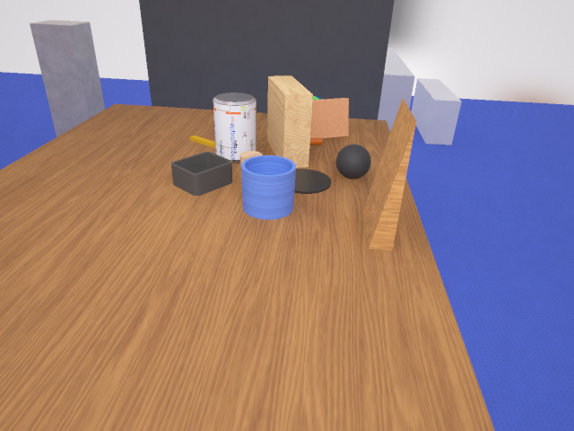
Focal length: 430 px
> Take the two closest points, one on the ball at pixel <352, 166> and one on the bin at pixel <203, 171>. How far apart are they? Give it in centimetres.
17.3
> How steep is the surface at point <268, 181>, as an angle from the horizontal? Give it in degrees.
90
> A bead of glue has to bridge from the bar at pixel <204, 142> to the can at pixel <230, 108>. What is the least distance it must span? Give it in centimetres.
0.6
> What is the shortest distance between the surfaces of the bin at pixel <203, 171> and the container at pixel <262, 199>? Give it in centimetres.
6.0
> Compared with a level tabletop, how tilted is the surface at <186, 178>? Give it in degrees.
90
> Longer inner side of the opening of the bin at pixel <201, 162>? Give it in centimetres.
6.9
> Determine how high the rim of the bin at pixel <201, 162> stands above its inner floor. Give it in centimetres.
3.1
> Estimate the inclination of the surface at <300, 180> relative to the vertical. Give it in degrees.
90
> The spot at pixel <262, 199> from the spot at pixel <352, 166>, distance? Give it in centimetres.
18.6
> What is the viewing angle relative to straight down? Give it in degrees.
61
